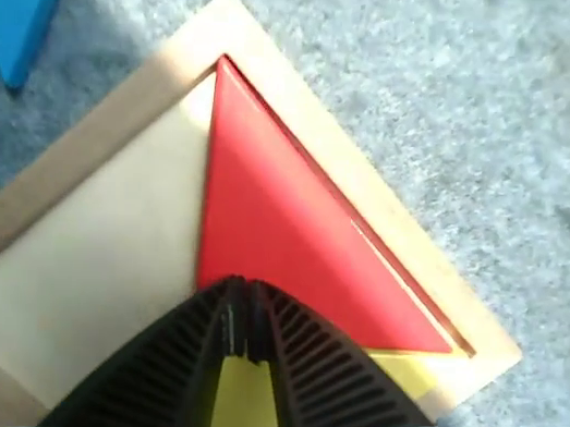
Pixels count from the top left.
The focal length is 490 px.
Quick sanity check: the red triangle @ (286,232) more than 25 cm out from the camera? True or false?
false
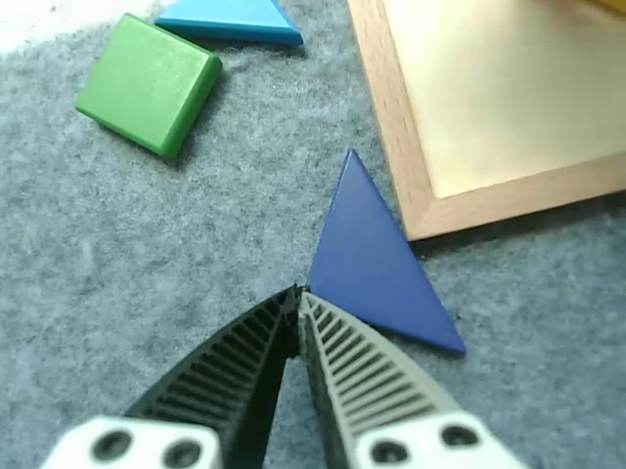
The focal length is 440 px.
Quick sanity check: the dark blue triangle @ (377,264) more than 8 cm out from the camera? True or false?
true
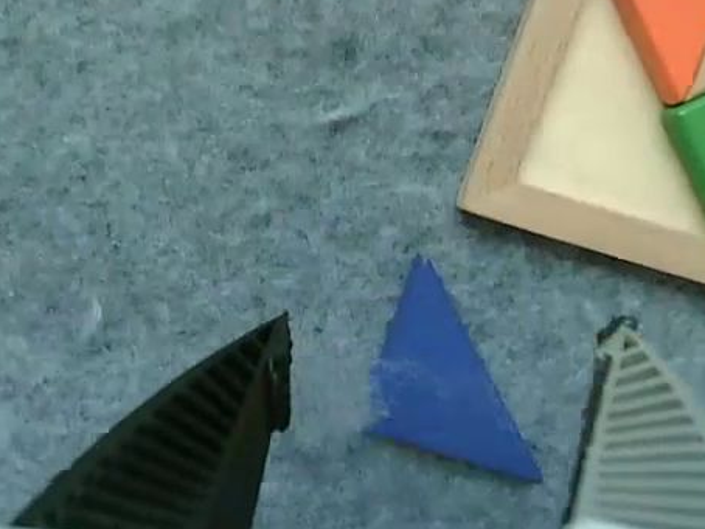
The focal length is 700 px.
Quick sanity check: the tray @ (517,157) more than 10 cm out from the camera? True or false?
true
